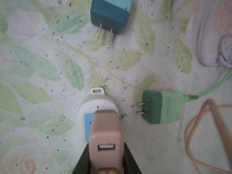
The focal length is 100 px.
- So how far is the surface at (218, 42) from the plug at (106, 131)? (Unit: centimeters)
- It comes to 21.5 cm.
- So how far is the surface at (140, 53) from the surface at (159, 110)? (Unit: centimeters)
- It comes to 7.6 cm.
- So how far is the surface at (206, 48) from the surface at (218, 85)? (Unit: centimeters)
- It comes to 5.6 cm.
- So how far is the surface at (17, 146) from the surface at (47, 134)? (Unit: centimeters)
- It comes to 4.3 cm.
